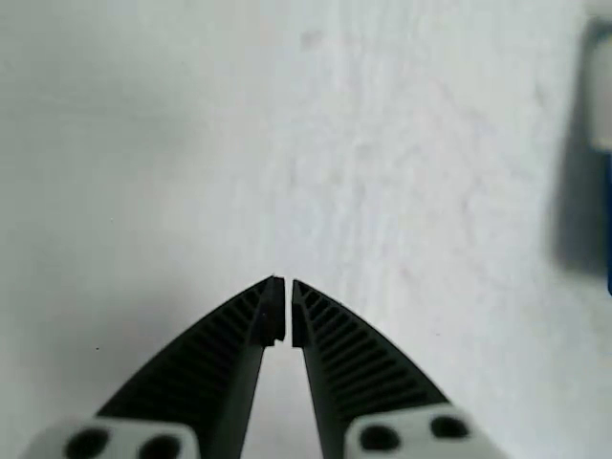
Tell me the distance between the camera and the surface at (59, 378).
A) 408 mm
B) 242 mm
B)
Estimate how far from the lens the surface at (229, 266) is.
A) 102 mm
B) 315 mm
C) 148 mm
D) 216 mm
D)
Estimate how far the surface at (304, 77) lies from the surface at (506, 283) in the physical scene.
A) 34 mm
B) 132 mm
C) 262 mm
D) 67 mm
B)
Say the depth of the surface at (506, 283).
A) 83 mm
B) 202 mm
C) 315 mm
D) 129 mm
B)
